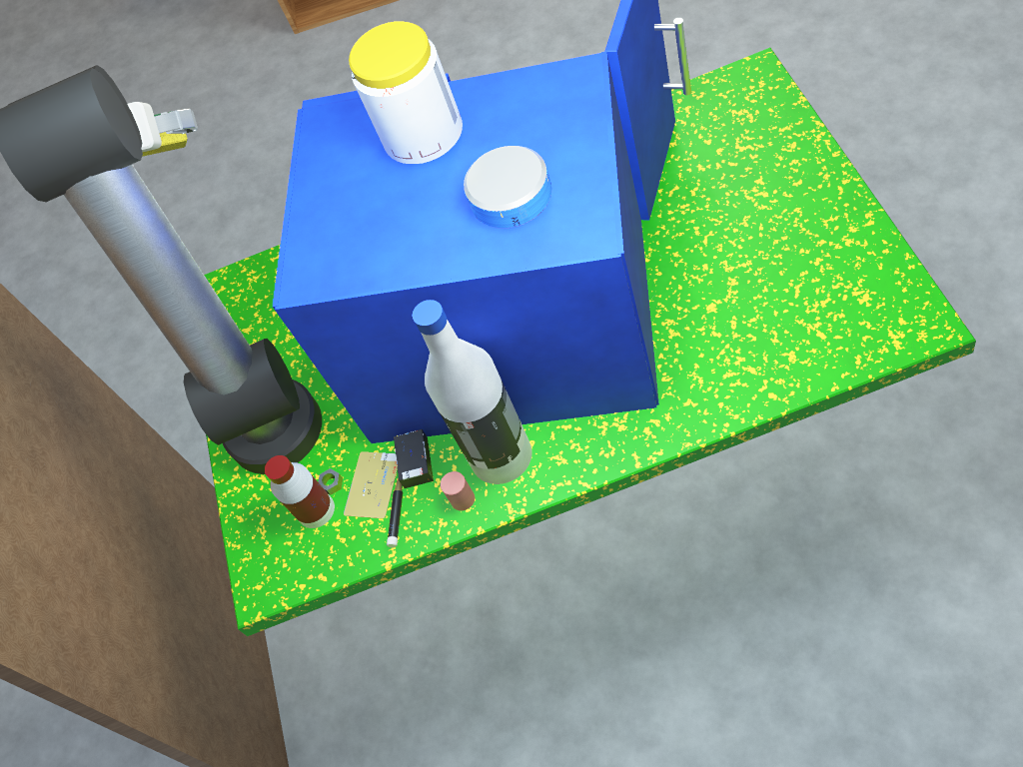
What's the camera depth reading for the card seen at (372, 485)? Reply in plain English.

From the viewpoint of this photo, the card seen at (372, 485) is 132cm away.

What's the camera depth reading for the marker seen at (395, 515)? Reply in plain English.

From the viewpoint of this photo, the marker seen at (395, 515) is 127cm away.

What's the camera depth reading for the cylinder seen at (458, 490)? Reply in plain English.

From the viewpoint of this photo, the cylinder seen at (458, 490) is 123cm away.

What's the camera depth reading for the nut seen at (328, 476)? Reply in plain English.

From the viewpoint of this photo, the nut seen at (328, 476) is 133cm away.

